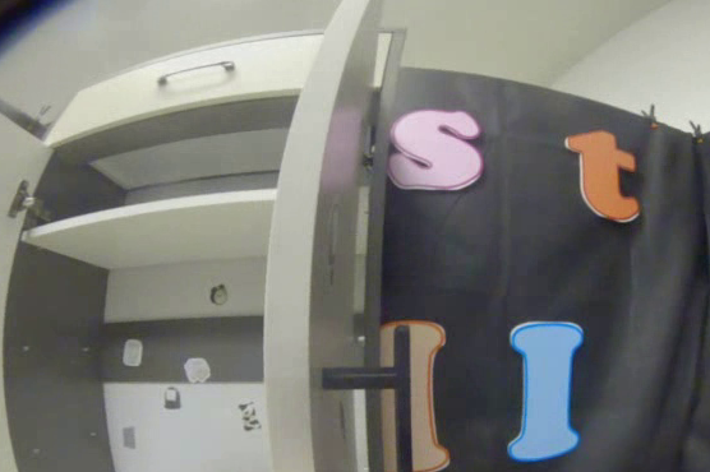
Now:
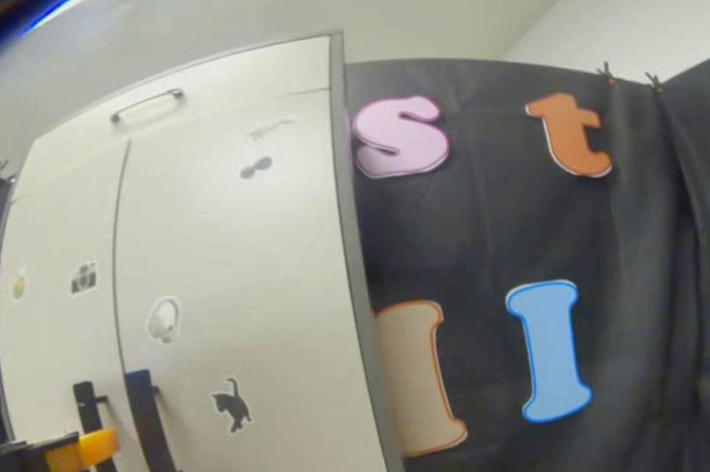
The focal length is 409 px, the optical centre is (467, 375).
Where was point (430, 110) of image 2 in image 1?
[471, 128]
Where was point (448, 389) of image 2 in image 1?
[438, 415]
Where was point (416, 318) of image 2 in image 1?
[419, 338]
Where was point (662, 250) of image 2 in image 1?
[673, 304]
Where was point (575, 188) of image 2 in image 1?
[599, 230]
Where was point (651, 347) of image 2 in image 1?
[646, 399]
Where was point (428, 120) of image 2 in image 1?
[466, 138]
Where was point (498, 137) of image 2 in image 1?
[532, 166]
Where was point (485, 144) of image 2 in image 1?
[518, 171]
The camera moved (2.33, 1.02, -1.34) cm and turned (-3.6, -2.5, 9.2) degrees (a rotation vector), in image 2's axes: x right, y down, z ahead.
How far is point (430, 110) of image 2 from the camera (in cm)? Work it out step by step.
Same point in image 1: (471, 128)
Lens distortion: too large to triangulate
Estimated depth ≈ 73.5 cm
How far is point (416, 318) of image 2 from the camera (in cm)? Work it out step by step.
Same point in image 1: (419, 338)
Lens distortion: too large to triangulate
Estimated depth ≈ 72.4 cm
